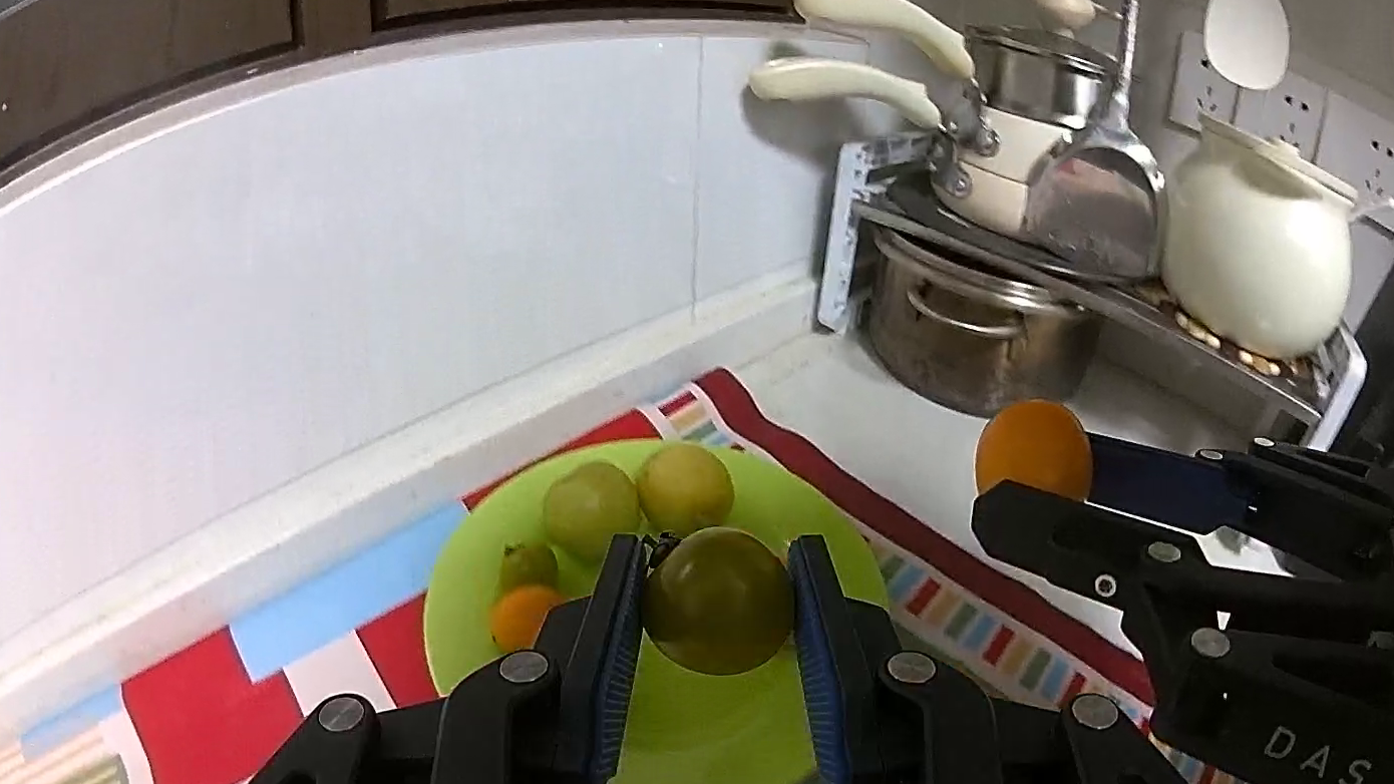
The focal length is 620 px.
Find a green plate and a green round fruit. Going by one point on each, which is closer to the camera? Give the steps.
Green plate: pixel (703, 743), depth ≈ 22.7 cm
Green round fruit: pixel (720, 603), depth ≈ 10.3 cm
Comparison: 10.3 < 22.7
Closer to the camera: green round fruit
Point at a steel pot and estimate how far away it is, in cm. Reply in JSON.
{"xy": [976, 341], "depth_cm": 39.8}
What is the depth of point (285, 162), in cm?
19.9
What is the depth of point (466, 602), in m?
0.27
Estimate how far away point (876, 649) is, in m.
0.09
